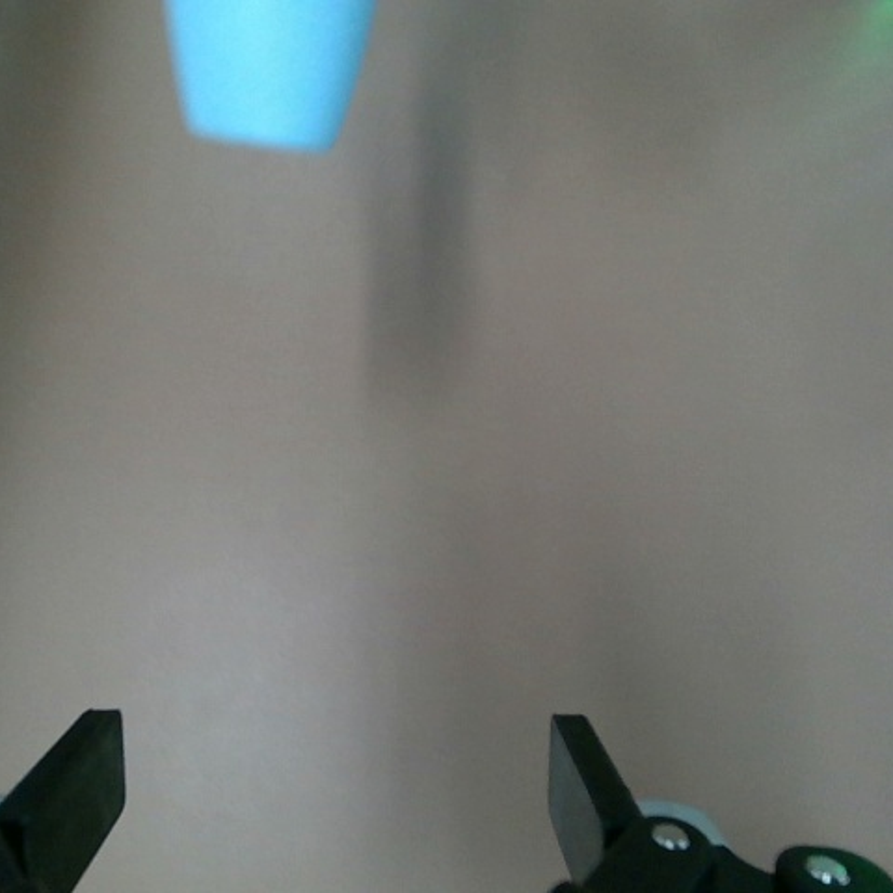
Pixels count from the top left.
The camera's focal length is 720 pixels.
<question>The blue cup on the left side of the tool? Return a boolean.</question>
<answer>True</answer>
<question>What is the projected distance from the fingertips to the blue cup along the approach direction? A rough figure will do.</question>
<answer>150 mm.</answer>
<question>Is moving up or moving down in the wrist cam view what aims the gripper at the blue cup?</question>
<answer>Up.</answer>
